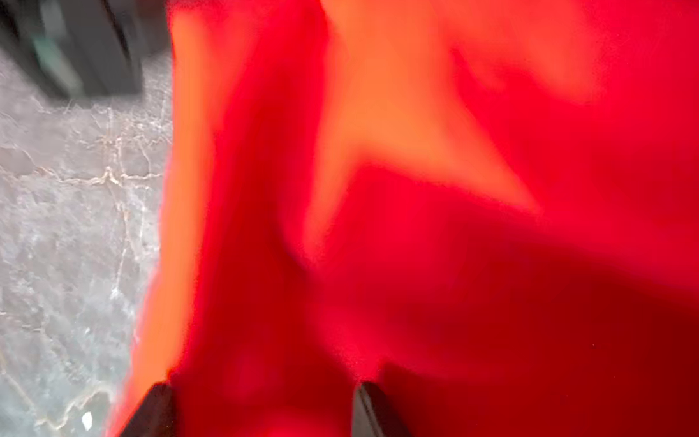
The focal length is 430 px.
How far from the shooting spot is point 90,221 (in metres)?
0.196

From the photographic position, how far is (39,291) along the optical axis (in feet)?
0.693

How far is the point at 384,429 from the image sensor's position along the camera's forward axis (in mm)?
86

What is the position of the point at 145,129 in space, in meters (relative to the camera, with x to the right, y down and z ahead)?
(-0.094, -0.038, 0.182)

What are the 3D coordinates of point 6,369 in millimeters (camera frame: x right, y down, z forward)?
(-195, 82, 221)

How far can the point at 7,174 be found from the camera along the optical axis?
0.226m

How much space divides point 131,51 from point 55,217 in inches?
6.79

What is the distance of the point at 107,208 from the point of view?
0.628 feet

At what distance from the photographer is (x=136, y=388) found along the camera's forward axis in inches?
4.81

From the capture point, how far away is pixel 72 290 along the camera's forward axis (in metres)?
0.200

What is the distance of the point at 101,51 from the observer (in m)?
0.076

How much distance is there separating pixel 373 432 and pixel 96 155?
0.600 feet

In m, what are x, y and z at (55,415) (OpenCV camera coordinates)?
(-0.149, 0.094, 0.203)

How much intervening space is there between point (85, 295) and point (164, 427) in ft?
0.466

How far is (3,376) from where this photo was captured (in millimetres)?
222
